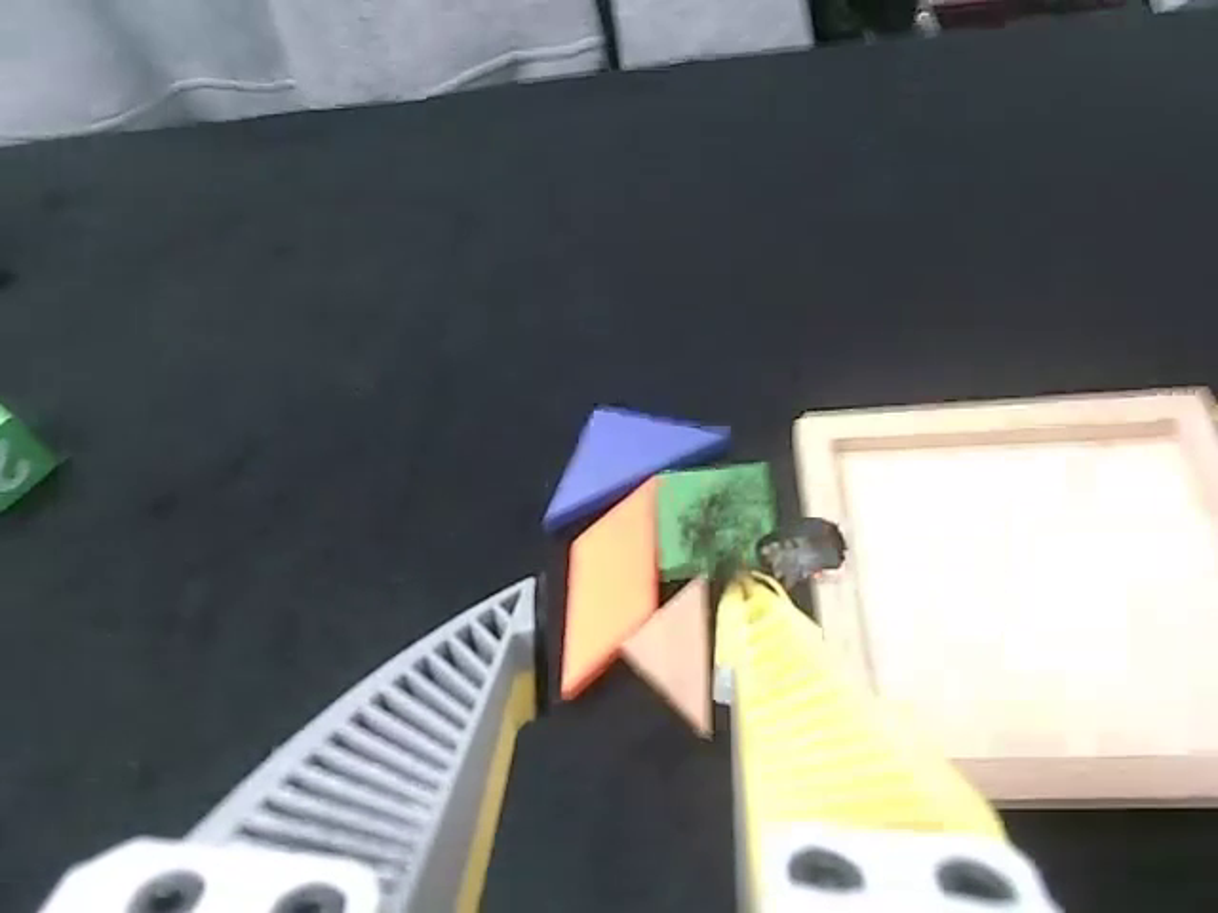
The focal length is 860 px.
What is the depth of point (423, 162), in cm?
40.4
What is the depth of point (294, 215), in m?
0.395
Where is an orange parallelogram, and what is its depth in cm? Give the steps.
Pixel: (609, 600)
Endpoints: (566, 585), (660, 590)
Size in the image = sqrt((660 - 566)**2 + (590 - 585)**2) = 94 px
Actual size ~ 2.8 cm
Distance = focal length * actual size / size in the image = 860 * 2.8 / 94 = 25.6 cm
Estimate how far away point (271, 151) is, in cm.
42.7
